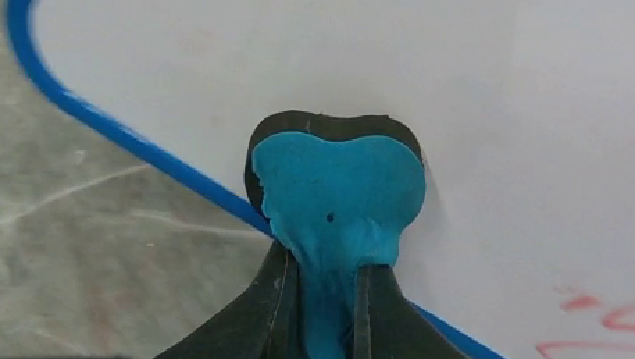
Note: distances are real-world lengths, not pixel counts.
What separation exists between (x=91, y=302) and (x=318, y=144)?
0.174 meters

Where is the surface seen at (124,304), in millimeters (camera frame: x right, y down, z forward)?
(-80, 52, 257)

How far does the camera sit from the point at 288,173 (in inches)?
4.81

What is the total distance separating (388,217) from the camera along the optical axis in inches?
4.97

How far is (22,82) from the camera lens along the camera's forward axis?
0.249 metres

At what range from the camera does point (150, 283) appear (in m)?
0.258

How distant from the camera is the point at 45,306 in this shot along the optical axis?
0.253 m

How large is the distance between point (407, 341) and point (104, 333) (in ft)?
0.663

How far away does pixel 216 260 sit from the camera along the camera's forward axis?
0.262 m

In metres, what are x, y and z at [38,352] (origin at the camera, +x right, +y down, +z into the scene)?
(-0.114, 0.071, 0.254)

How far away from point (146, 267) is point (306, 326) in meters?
0.147

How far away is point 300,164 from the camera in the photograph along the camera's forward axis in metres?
0.122

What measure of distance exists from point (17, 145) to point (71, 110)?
0.083ft

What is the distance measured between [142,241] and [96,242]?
0.060 feet

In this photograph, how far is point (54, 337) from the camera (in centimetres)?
25.4

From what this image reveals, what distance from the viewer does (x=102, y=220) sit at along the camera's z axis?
0.255 metres

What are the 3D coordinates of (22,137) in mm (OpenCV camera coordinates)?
(-118, -17, 250)

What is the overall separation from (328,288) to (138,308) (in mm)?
155
